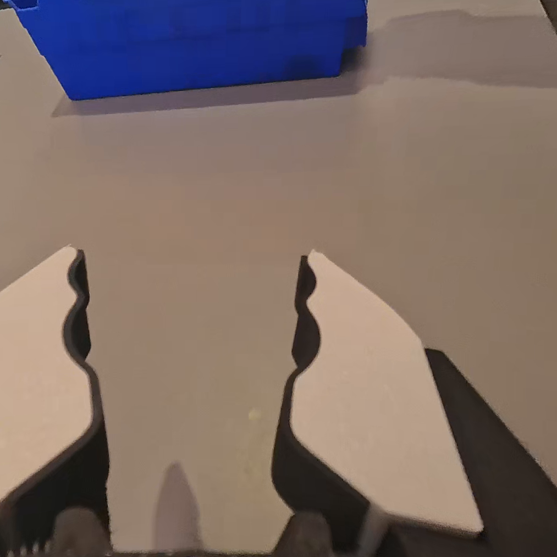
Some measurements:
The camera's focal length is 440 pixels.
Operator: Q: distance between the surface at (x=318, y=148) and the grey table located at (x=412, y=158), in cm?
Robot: Just about 6.6 cm.
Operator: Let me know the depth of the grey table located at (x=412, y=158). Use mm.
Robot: 333 mm from the camera.
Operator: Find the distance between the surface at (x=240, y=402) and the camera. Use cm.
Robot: Looks like 23.1 cm.
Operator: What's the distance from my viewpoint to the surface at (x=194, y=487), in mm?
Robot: It's 207 mm away.
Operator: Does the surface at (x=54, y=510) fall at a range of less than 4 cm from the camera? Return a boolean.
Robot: false
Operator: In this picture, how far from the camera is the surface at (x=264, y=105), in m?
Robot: Looks like 0.388 m.
